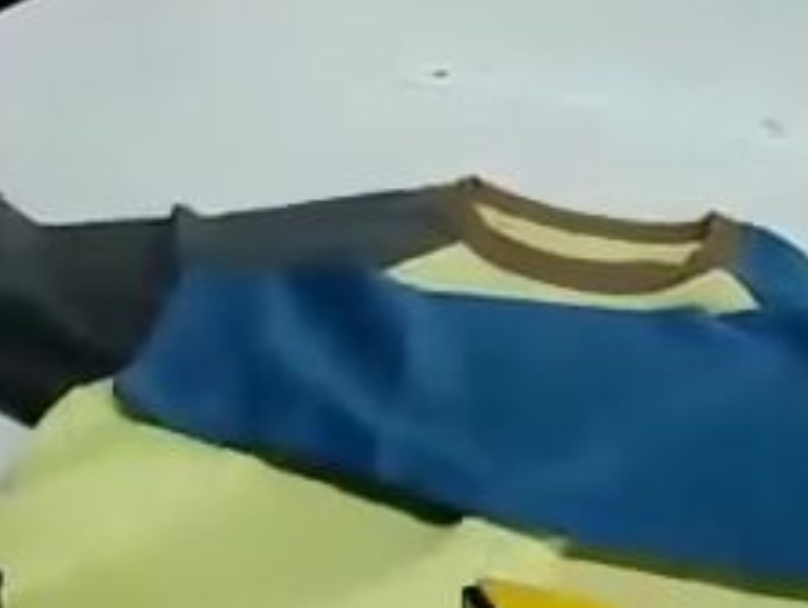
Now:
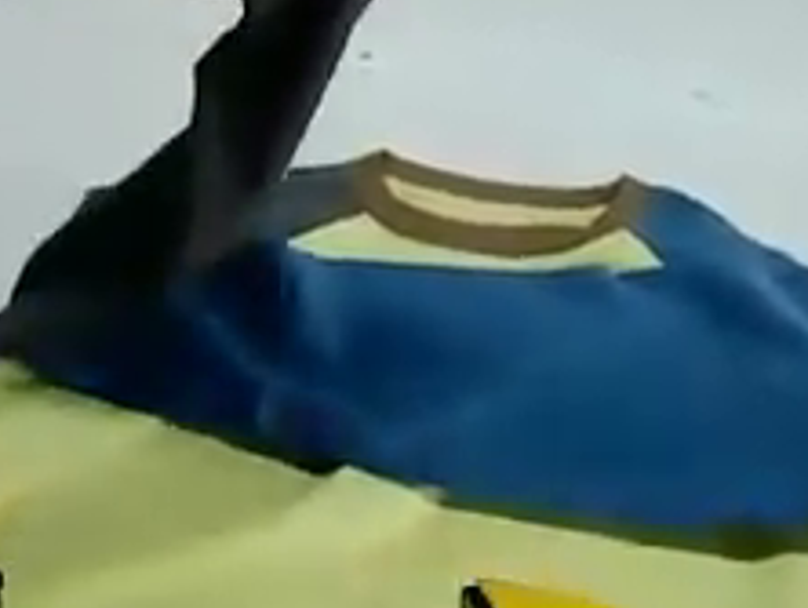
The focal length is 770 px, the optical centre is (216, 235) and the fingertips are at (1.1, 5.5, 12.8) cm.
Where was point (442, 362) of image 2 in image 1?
[551, 403]
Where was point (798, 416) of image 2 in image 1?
out of view
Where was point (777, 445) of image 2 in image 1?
out of view
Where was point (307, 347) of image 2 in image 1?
[414, 386]
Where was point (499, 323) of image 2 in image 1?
[604, 364]
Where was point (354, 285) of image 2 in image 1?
[458, 320]
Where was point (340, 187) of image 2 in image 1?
[431, 214]
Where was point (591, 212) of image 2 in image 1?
[684, 250]
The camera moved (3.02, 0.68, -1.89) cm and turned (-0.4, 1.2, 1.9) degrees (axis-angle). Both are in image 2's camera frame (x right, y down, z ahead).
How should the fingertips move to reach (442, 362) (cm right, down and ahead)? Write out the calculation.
Same point in image 1: (551, 403)
Lens distortion: too large to triangulate
Estimated depth: about 25.3 cm
Right of the camera: about 7.7 cm
Down from the camera: about 4.3 cm
From the fingertips = (right, down, depth) - fingertips = (7.7, 4.3, 25.3) - (1.1, 5.5, 12.8) = (6.6, -1.2, 12.5) cm
Between the fingers? no
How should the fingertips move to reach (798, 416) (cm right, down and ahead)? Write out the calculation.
Same point in image 1: out of view, so can't triangulate
Estimated depth: about 19.7 cm
Right of the camera: about 19.4 cm
Down from the camera: about 6.0 cm
From the fingertips = (right, down, depth) - fingertips = (19.4, 6.0, 19.7) - (1.1, 5.5, 12.8) = (18.3, 0.5, 6.9) cm
Between the fingers? no
